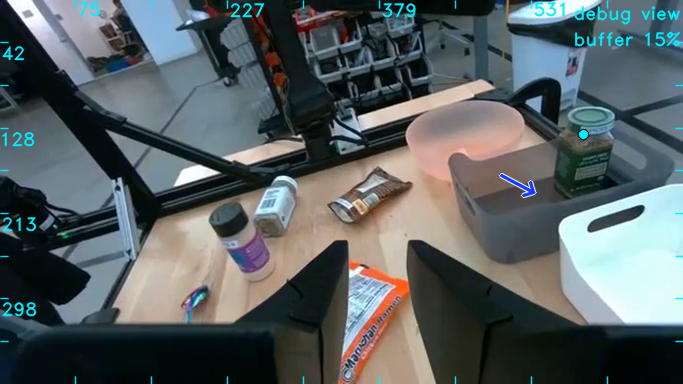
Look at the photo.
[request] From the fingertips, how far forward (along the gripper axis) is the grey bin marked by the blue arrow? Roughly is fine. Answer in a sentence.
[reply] For the fingertips to be even with the grey bin marked by the blue arrow, the arm must advance 341 millimetres.
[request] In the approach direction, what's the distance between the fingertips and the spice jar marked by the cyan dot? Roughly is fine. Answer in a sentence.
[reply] Moving straight along its axis, the tool tip reaches the level of the spice jar marked by the cyan dot after 289 millimetres.
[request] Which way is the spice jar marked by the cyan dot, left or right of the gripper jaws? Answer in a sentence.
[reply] From the hand's current position, the spice jar marked by the cyan dot is to the right.
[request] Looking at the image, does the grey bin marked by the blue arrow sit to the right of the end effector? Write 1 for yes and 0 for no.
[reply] 1
